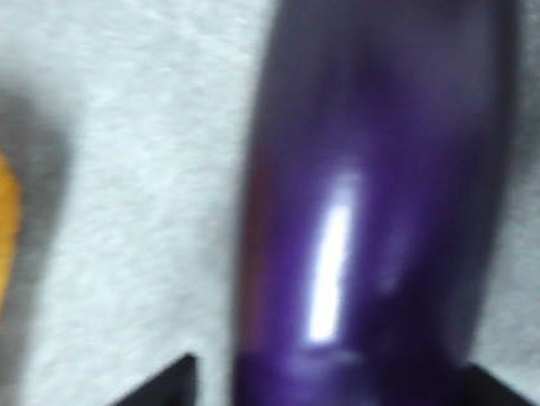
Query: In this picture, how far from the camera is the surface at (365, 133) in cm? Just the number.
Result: 8.4
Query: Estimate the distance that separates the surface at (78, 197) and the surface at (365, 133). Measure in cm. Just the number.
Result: 8.0
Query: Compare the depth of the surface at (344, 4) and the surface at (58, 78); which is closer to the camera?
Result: surface at (344, 4)
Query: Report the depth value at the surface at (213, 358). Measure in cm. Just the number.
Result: 13.6
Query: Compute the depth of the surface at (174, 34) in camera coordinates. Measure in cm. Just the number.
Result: 12.8
